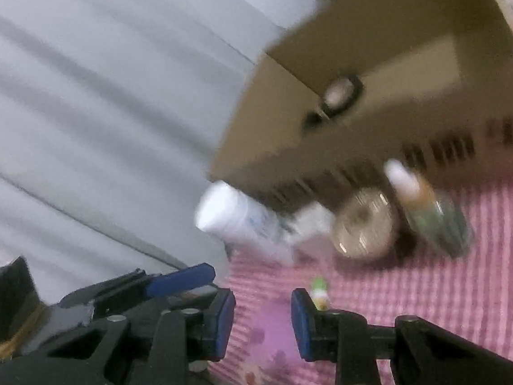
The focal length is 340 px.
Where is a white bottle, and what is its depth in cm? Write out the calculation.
Location: (226, 212)
Edges: (240, 246), (260, 203)
Size in pixels = sqrt((260 - 240)^2 + (246 - 203)^2) = 47 px
Physical size: about 4.6 cm
Depth = focal length * physical size / size in pixels = 340 * 4.6 / 47 = 33.3 cm
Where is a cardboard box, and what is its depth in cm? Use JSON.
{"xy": [454, 100], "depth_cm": 14.4}
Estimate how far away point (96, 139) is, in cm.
105.2
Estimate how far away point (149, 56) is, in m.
1.135
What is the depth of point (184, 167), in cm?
123.0
